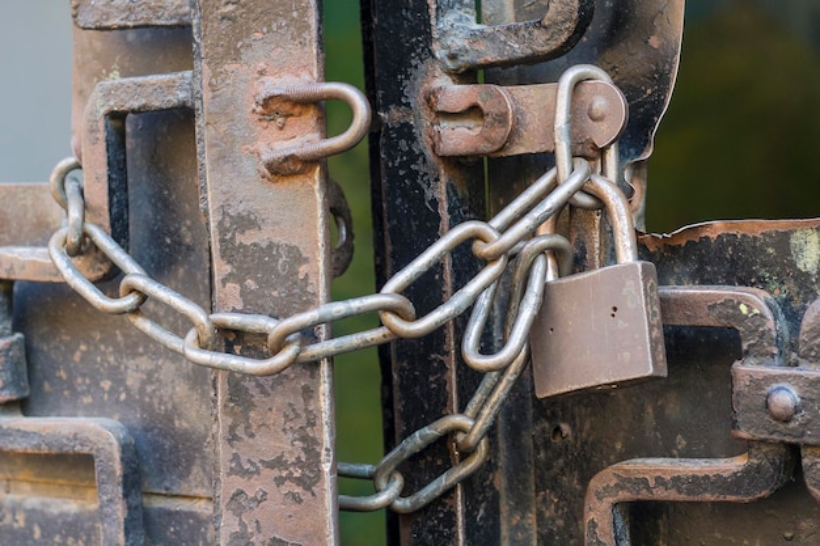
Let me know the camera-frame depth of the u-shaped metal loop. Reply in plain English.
The photo places the u-shaped metal loop at a depth of 72.5 cm.

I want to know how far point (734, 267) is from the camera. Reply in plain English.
From the viewpoint of this photo, point (734, 267) is 77.4 cm away.

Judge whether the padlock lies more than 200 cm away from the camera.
no

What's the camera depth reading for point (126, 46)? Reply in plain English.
The range from the camera to point (126, 46) is 85.6 cm.

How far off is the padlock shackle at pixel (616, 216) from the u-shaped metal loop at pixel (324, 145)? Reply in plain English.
Going straight from the u-shaped metal loop at pixel (324, 145) to the padlock shackle at pixel (616, 216) covers 14.3 cm.

